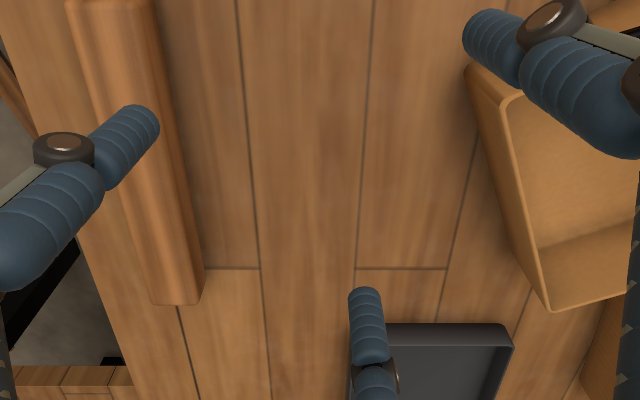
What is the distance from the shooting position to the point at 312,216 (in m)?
0.498

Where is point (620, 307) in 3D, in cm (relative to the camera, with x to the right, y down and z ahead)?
(38.7, 13.8, 54.4)

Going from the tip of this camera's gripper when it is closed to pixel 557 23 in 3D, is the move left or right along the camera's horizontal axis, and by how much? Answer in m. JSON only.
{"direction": "right", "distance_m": 0.050}

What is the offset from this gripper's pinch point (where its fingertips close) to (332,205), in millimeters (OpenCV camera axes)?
(12, 19, 324)

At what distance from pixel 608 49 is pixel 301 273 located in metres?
0.488

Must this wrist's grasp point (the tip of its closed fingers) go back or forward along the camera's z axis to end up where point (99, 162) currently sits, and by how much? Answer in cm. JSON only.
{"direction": "back", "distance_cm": 4.4}

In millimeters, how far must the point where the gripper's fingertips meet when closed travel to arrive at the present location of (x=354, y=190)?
315

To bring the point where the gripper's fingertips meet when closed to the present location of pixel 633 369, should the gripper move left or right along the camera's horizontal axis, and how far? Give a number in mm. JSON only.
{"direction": "right", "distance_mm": 31}

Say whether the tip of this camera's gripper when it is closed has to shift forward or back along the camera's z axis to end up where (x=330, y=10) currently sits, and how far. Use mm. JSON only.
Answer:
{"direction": "forward", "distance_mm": 211}

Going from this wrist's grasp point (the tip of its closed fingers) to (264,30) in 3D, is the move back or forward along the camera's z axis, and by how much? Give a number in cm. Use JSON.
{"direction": "forward", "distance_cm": 21.9}

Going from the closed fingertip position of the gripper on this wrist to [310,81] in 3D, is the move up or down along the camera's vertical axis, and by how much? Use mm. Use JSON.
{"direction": "up", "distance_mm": 103}

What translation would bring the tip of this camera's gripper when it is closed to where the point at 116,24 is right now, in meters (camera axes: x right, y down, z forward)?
(-0.165, -0.127, 0.169)

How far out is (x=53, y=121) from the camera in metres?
0.432

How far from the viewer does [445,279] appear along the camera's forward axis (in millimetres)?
555

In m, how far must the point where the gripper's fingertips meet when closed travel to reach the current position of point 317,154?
0.290

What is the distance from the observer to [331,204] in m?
0.489

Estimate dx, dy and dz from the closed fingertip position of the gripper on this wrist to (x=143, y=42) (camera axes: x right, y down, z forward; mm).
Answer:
(-148, -117, 180)

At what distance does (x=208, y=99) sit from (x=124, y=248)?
0.231m

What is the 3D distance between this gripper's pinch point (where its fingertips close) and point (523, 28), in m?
0.084
